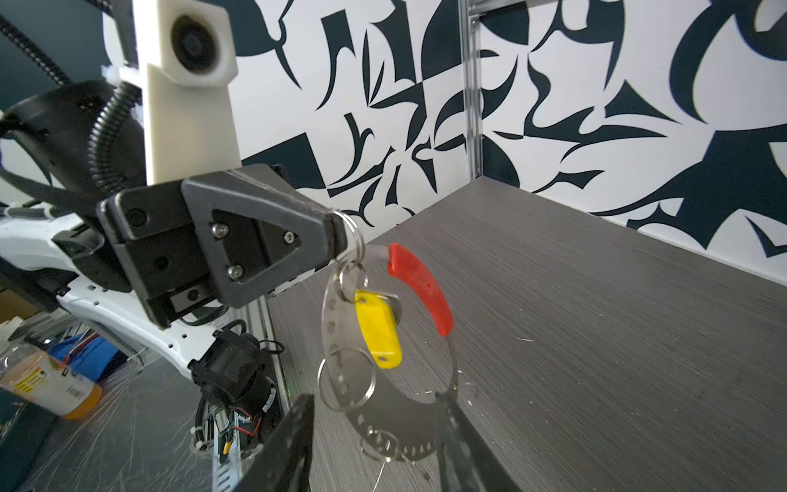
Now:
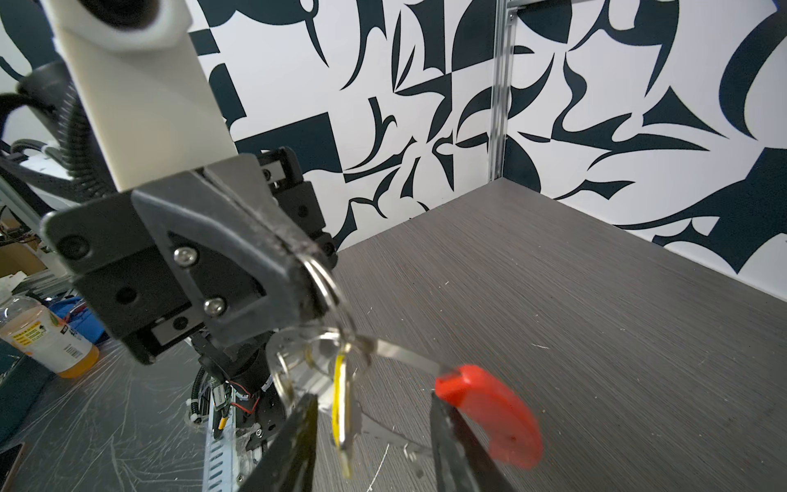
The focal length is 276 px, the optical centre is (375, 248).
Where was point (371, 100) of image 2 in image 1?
[347, 116]
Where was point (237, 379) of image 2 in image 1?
[238, 403]
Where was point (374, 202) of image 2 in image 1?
[360, 212]
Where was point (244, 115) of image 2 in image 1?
hidden
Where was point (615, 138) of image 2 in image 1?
[582, 131]
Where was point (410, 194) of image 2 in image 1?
[394, 201]
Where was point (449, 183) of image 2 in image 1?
[431, 186]
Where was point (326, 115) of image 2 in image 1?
[304, 135]
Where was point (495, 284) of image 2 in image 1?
[480, 283]
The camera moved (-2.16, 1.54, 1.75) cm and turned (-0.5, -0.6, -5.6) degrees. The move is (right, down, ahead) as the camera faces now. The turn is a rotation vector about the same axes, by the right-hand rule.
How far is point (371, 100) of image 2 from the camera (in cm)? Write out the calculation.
Same point in image 1: (347, 116)
Lens distortion: small, but non-square pixels can throw off triangulation
Depth by eye: about 64.2 cm
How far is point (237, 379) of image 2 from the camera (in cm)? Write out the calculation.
Same point in image 1: (238, 403)
Lens distortion: small, but non-square pixels can throw off triangulation
Depth by eye: about 40.5 cm
